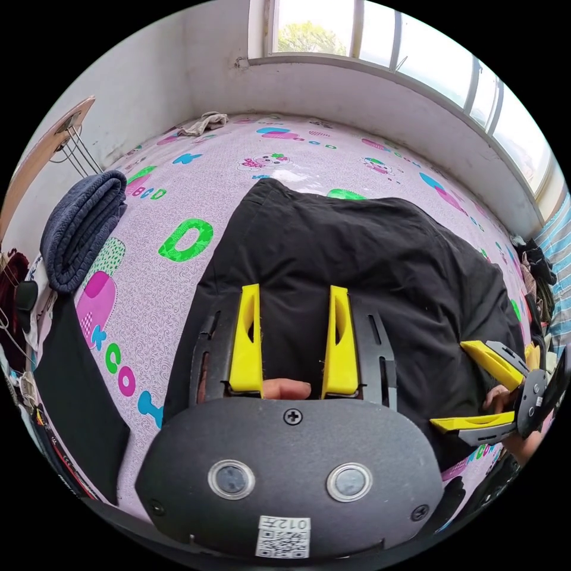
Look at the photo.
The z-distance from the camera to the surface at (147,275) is 7.7in.
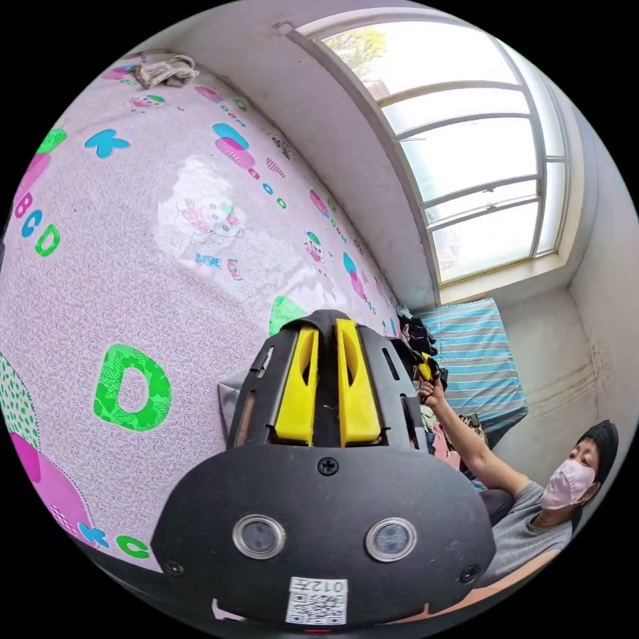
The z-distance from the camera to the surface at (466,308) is 61.5in.
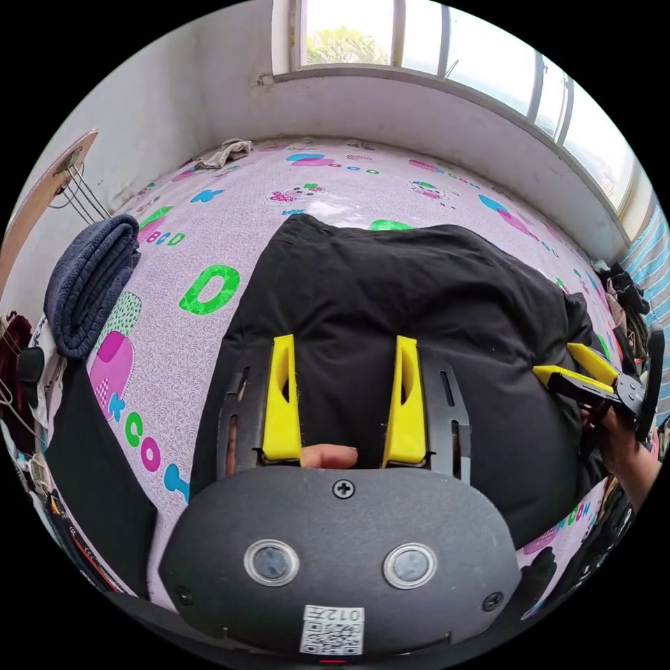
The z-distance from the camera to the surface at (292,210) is 12.5in.
